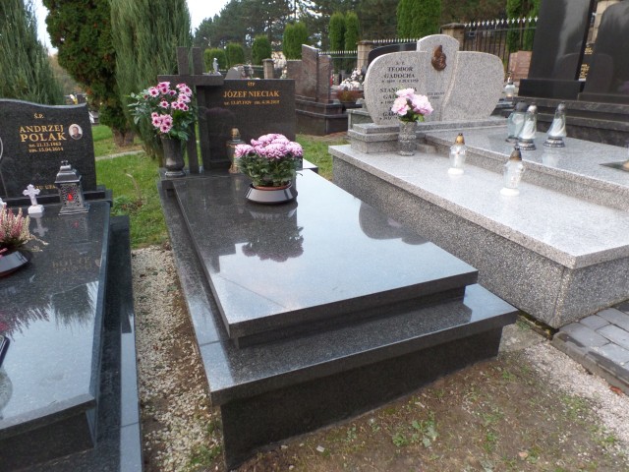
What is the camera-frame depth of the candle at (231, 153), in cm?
281.6
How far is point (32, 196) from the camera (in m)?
2.457
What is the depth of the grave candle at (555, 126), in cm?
246.2
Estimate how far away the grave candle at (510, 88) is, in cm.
456.7
